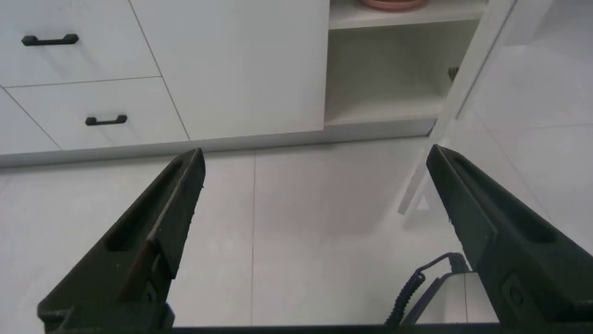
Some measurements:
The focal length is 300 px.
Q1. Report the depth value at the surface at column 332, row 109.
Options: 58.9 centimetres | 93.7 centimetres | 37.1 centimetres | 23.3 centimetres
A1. 93.7 centimetres

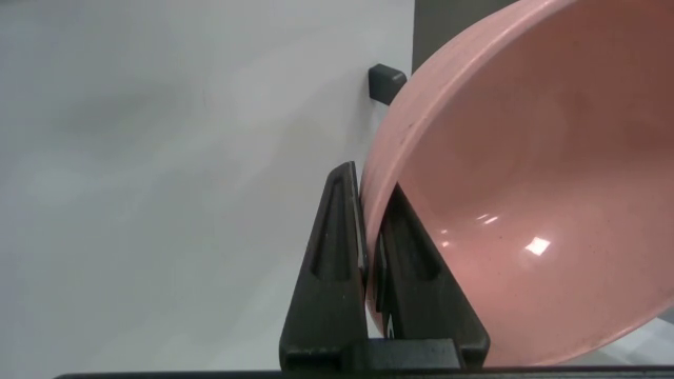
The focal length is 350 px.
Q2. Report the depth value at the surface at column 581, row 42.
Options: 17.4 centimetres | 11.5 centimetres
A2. 11.5 centimetres

